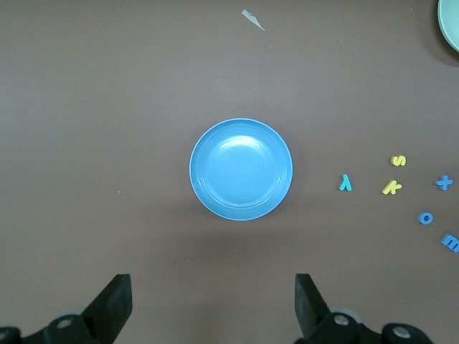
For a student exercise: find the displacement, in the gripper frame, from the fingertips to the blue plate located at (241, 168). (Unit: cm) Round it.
3 cm to the right; 4 cm up; 39 cm forward
